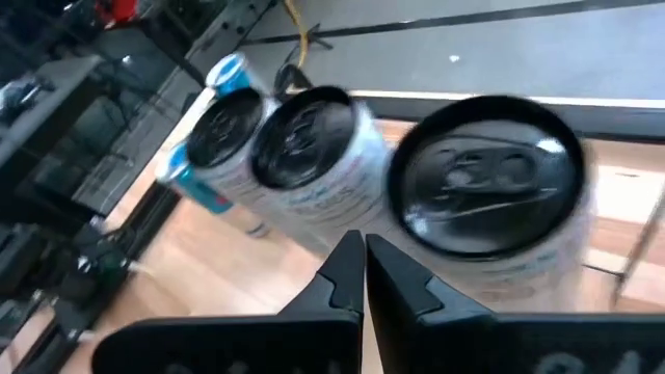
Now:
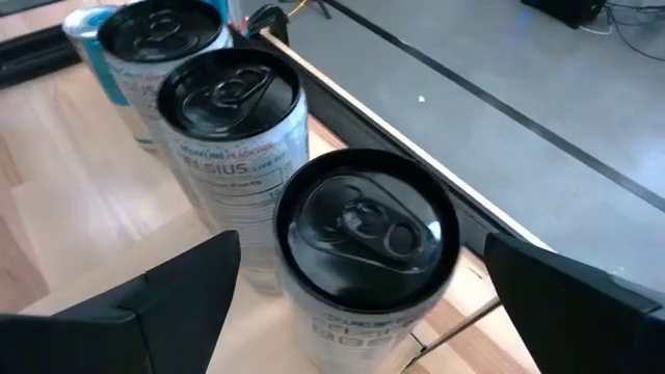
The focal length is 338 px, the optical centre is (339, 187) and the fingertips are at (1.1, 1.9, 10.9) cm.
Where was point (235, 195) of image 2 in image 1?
[354, 219]
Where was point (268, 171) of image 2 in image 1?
[369, 182]
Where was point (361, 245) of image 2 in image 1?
[479, 195]
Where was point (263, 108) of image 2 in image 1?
[334, 132]
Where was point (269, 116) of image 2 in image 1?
[343, 135]
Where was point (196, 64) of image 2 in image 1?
[266, 132]
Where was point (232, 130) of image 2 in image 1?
[320, 166]
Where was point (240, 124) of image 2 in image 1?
[324, 156]
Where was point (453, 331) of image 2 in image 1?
[639, 244]
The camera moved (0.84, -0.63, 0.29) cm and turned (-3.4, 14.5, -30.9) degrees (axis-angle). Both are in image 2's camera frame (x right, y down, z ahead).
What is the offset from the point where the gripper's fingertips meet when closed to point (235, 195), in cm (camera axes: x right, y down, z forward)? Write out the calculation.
In image 1: (354, 219)
Lens distortion: small
With the camera's turn undone = (354, 219) rotated by (3.4, -14.5, 30.9) degrees = (258, 181)
Disparity in x = 258 − 235 = 23 px
Pixels from centre = 258 − 339 = -81 px
Depth = (focal length × move right − pixels from centre × move ahead) ÷ disparity = (338 × 0.84 − (-81) × 0.29) ÷ 23 = (283.92 − (-23.49)) ÷ 23 = 307.41 ÷ 23 = 13.4 cm
Right of the camera = (x − centre x) × depth ÷ focal length = (235 − 339) × 13.4 ÷ 338 = -4.1 cm
Down from the camera = (y − centre y) × depth ÷ focal length = (195 − 187) × 13.4 ÷ 338 = 0.3 cm
Offset = (right, down, depth) − fingertips = (-4.1, 0.3, 13.4) − (1.1, 1.9, 10.9) = (-5.2, -1.6, 2.5) cm
Between the fingers? no
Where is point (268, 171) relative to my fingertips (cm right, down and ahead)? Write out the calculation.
In image 1: (369, 182)
Lens distortion: small
With the camera's turn undone = (369, 182) rotated by (3.4, -14.5, 30.9) degrees = (291, 156)
Disparity in x = 291 − 268 = 23 px
Pixels from centre = 291 − 339 = -48 px
Depth = (focal length × move right − pixels from centre × move ahead) ÷ disparity = (338 × 0.84 − (-48) × 0.29) ÷ 23 = (283.92 − (-13.92)) ÷ 23 = 297.84 ÷ 23 = 12.9 cm
Right of the camera = (x − centre x) × depth ÷ focal length = (268 − 339) × 12.9 ÷ 338 = -2.7 cm
Down from the camera = (y − centre y) × depth ÷ focal length = (171 − 187) × 12.9 ÷ 338 = -0.6 cm
Offset = (right, down, depth) − fingertips = (-2.7, -0.6, 12.9) − (1.1, 1.9, 10.9) = (-3.8, -2.5, 2.0) cm
Between the fingers? no
